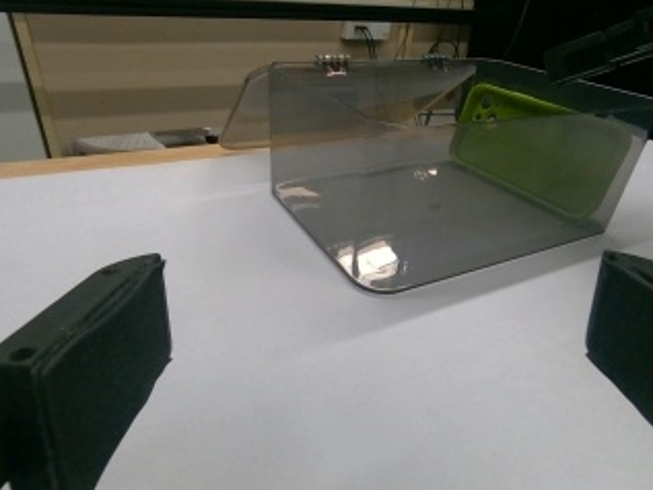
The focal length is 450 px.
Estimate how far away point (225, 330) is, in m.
0.22
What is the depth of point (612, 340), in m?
0.08
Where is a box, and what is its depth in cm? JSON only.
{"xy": [452, 163], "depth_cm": 22.5}
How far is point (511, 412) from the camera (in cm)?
19.0
